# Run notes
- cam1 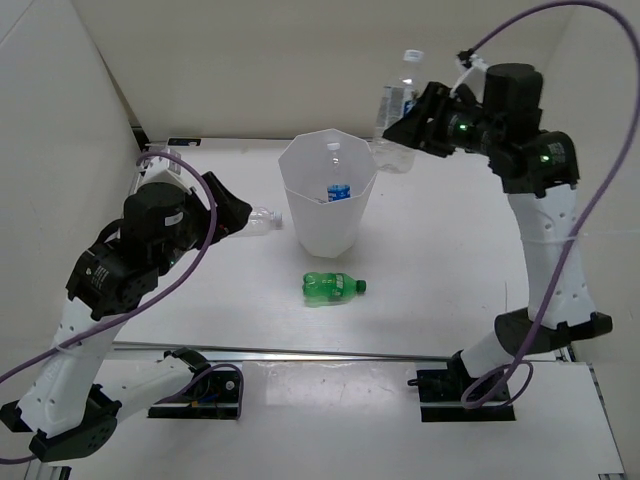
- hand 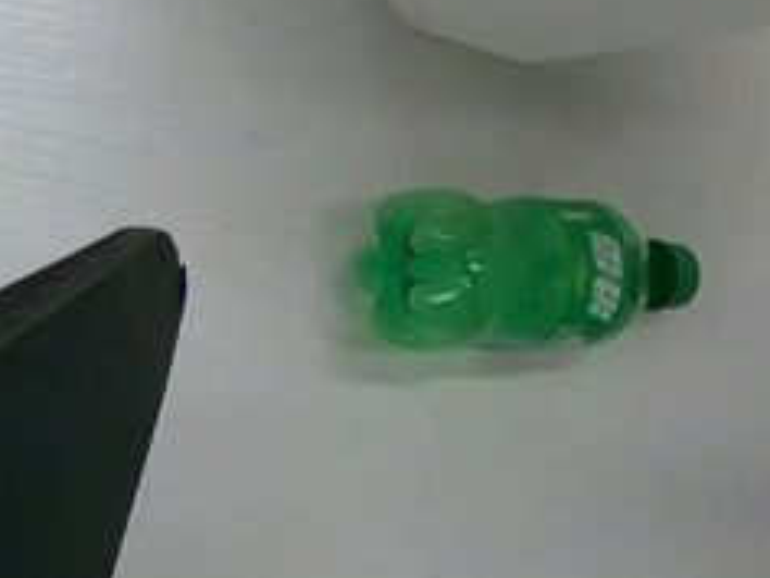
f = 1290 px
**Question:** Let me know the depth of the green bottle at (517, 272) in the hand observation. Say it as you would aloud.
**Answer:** Forty-nine centimetres

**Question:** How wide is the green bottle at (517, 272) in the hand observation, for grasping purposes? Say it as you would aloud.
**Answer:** Six centimetres

